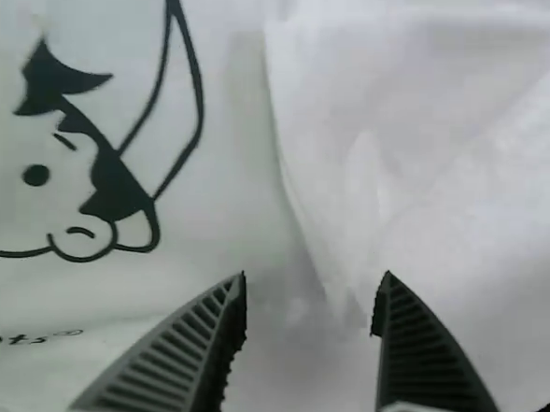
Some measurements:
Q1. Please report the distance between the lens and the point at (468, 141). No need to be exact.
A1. 0.16 m

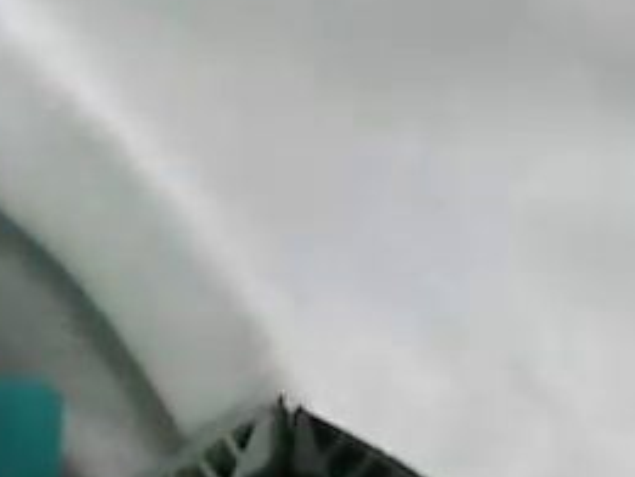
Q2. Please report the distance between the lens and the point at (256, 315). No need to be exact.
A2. 0.13 m

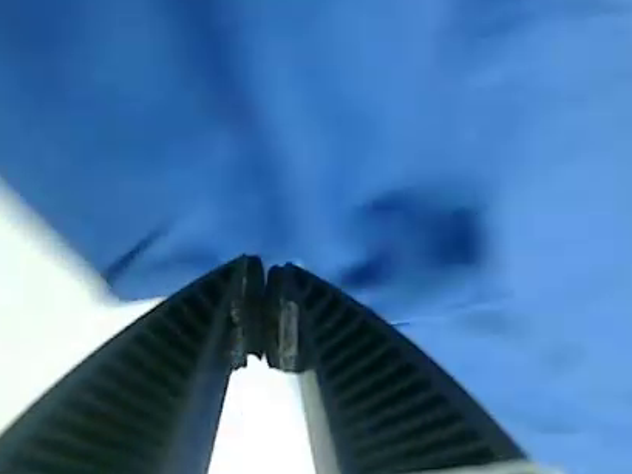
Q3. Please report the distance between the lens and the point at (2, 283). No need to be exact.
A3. 0.21 m

